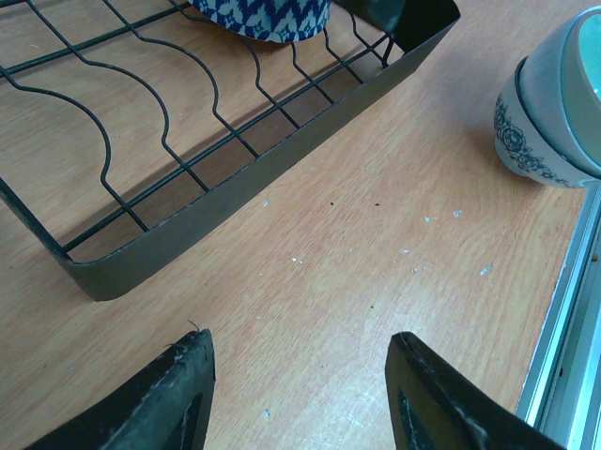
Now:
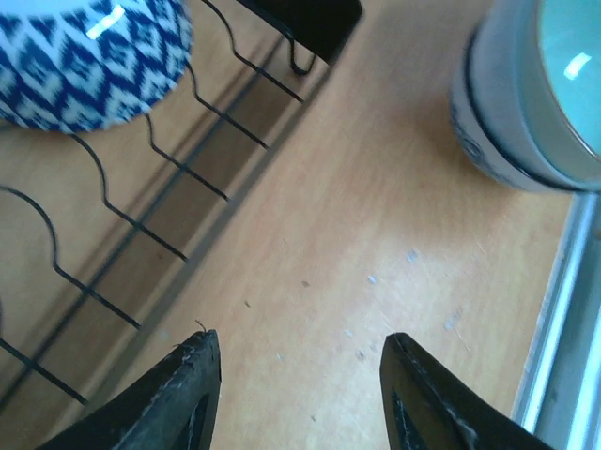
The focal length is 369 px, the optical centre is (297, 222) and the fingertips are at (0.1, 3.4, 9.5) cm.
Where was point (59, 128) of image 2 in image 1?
[238, 27]
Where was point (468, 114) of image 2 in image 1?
[515, 107]
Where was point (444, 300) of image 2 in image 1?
[480, 254]
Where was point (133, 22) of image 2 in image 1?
out of view
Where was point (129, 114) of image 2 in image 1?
[285, 38]
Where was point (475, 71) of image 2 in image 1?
[525, 78]
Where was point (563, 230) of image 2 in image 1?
[572, 236]
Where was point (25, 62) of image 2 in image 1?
out of view
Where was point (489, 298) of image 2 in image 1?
[514, 264]
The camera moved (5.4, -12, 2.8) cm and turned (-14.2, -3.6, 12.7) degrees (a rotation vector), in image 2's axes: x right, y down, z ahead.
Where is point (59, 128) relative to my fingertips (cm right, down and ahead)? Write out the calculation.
In image 1: (238, 27)
Lens distortion: small
With the camera's turn undone = (238, 27) rotated by (14.2, 3.6, -12.7) degrees = (194, -86)
Disparity in y = -86 - 128 = -214 px
Pixels from centre = -86 - 222 = -308 px
Depth = (focal length · move down - pixels from centre · move ahead) / disparity = (369 · (-12) - (-308) · 2.8) / (-214) = (-4428 - (-862.4)) / (-214) = -3565.6 / (-214) = 16.7 cm
Right of the camera = (x - centre x) · depth / focal length = (59 - 297) · 16.7 / 369 = -10.8 cm
Down from the camera = (y - centre y) · depth / focal length = (128 - 222) · 16.7 / 369 = -4.3 cm
Offset = (right, down, depth) - fingertips = (-10.8, -4.3, 16.7) - (0.1, 3.4, 9.5) = (-10.9, -7.7, 7.2) cm
Between the fingers? no
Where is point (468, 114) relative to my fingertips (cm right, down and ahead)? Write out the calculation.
In image 1: (515, 107)
Lens distortion: small
With the camera's turn undone = (515, 107) rotated by (14.2, 3.6, -12.7) degrees = (534, -71)
Disparity in y = -71 - 114 = -185 px
Pixels from centre = -71 - 222 = -293 px
Depth = (focal length · move down - pixels from centre · move ahead) / disparity = (369 · (-12) - (-293) · 2.8) / (-185) = (-4428 - (-820.4)) / (-185) = -3607.6 / (-185) = 19.5 cm
Right of the camera = (x - centre x) · depth / focal length = (468 - 297) · 19.5 / 369 = 9.0 cm
Down from the camera = (y - centre y) · depth / focal length = (114 - 222) · 19.5 / 369 = -5.7 cm
Offset = (right, down, depth) - fingertips = (9.0, -5.7, 19.5) - (0.1, 3.4, 9.5) = (8.9, -9.1, 10.0) cm
Between the fingers? no
